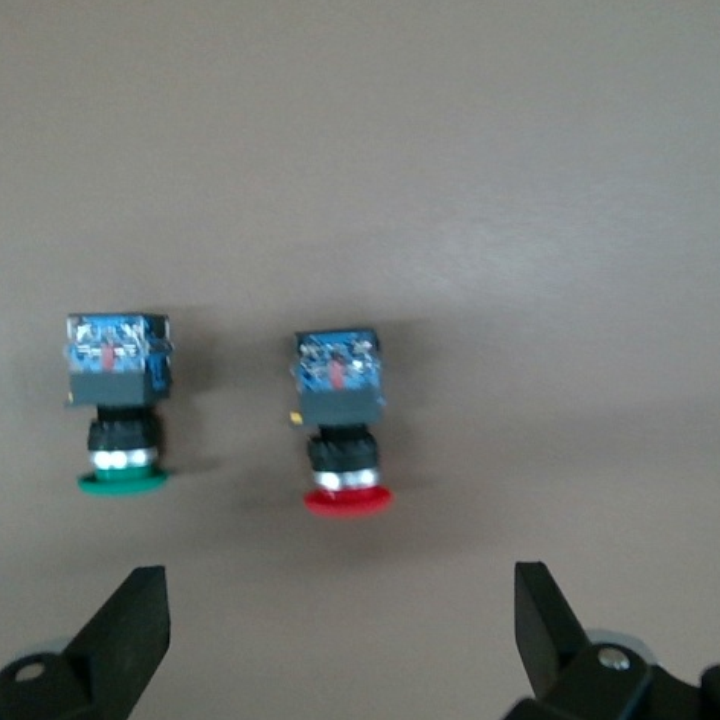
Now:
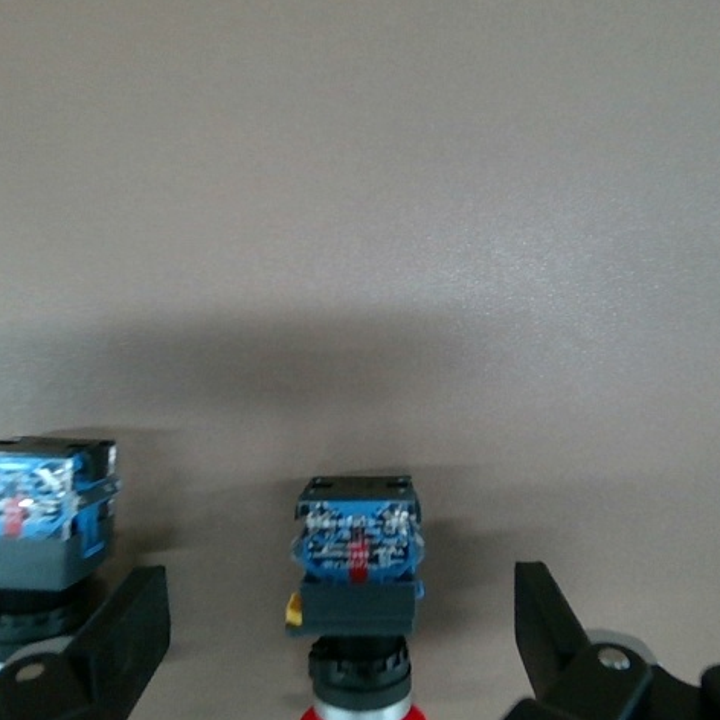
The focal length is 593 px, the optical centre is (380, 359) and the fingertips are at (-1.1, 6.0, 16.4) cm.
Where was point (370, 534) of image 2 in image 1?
[343, 355]
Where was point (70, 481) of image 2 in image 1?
[143, 333]
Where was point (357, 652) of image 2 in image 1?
[338, 437]
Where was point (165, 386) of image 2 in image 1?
[202, 275]
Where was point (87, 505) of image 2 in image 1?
[154, 352]
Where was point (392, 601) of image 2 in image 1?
[360, 401]
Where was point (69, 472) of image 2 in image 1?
[141, 326]
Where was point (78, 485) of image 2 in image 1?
[148, 338]
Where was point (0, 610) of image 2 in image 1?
[102, 419]
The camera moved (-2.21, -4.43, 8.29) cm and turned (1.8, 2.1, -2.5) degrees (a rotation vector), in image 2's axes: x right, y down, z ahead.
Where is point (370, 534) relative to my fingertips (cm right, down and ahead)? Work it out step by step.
In image 1: (343, 355)
Lens distortion: small
With the camera's turn undone = (343, 355) rotated by (-1.8, -2.1, 2.5) degrees = (321, 372)
Parallax in y = 372 - 534 = -162 px
Pixels from centre = 372 - 359 = 13 px
Depth = (focal length * move down - pixels from centre * move ahead) / parallax = (593 * (-4.43) - 13 * 8.29) / (-162) = (-2626.99 - 107.77) / (-162) = -2734.76 / (-162) = 16.9 cm
Right of the camera = (x - centre x) * depth / focal length = (370 - 380) * 16.9 / 593 = -0.3 cm
Down from the camera = (y - centre y) * depth / focal length = (534 - 359) * 16.9 / 593 = 5.0 cm
From the fingertips = (right, down, depth) - fingertips = (-0.3, 5.0, 16.9) - (-1.1, 6.0, 16.4) = (0.8, -1.0, 0.5) cm
Between the fingers? maybe
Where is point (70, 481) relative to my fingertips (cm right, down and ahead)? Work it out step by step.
In image 1: (143, 333)
Lens distortion: small
With the camera's turn undone = (143, 333) rotated by (-1.8, -2.1, 2.5) degrees = (119, 340)
Parallax in y = 340 - 481 = -141 px
Pixels from centre = 340 - 359 = -19 px
Depth = (focal length * move down - pixels from centre * move ahead) / parallax = (593 * (-4.43) - (-19) * 8.29) / (-141) = (-2626.99 - (-157.51)) / (-141) = -2469.48 / (-141) = 17.5 cm
Right of the camera = (x - centre x) * depth / focal length = (70 - 380) * 17.5 / 593 = -9.1 cm
Down from the camera = (y - centre y) * depth / focal length = (481 - 359) * 17.5 / 593 = 3.6 cm
From the fingertips = (right, down, depth) - fingertips = (-9.1, 3.6, 17.5) - (-1.1, 6.0, 16.4) = (-8.0, -2.4, 1.1) cm
Between the fingers? no
